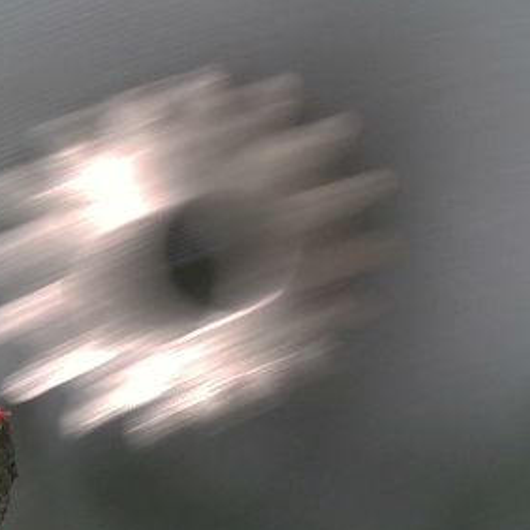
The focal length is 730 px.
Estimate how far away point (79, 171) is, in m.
0.10
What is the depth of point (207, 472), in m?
0.11
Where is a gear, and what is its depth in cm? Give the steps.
Position in the image: (211, 318)
Opposite edges: (118, 95), (232, 407)
Size in the image = √((232 - 118)² + (407 - 95)²) = 332 px
Real size ≈ 4.9 cm
Depth = focal length × real size / size in the image = 730 × 4.9 / 332 = 10.8 cm
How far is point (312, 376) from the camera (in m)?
0.11
